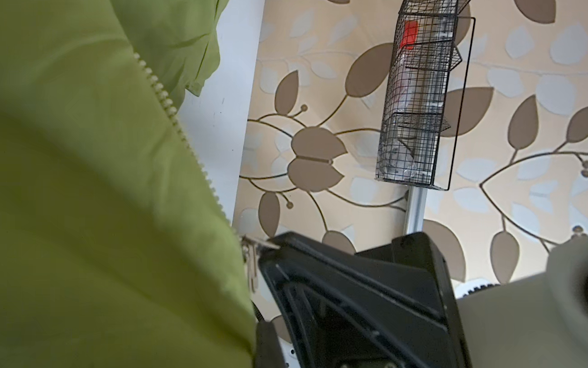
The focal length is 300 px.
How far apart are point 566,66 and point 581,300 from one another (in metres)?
0.80

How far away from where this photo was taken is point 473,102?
0.73 metres

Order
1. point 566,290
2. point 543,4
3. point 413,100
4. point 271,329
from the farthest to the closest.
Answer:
1. point 543,4
2. point 413,100
3. point 566,290
4. point 271,329

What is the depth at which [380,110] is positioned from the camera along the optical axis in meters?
0.75

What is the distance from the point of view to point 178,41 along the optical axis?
324 millimetres

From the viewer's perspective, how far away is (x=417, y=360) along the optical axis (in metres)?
0.13

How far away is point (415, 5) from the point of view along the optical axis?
71.3cm

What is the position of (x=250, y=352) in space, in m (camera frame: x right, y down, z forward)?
(-0.012, 0.041, 0.081)

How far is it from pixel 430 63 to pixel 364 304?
2.288 feet

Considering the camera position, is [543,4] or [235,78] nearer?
[235,78]

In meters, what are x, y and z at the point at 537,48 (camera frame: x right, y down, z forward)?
(0.514, -0.274, 0.714)

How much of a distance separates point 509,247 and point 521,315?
69.5 centimetres

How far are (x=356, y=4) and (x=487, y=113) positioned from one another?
1.250 feet

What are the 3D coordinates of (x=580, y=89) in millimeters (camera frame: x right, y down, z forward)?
(585, -185, 707)

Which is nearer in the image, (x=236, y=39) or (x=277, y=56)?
(x=236, y=39)

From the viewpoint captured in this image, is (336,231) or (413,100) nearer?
(413,100)

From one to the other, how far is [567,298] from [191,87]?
0.38m

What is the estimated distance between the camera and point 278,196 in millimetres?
787

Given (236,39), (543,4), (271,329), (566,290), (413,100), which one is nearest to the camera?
(271,329)

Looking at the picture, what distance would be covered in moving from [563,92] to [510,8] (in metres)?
0.20

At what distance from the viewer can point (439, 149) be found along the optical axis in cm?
73.3

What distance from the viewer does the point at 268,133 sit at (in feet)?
2.58

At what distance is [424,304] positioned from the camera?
14.1 centimetres
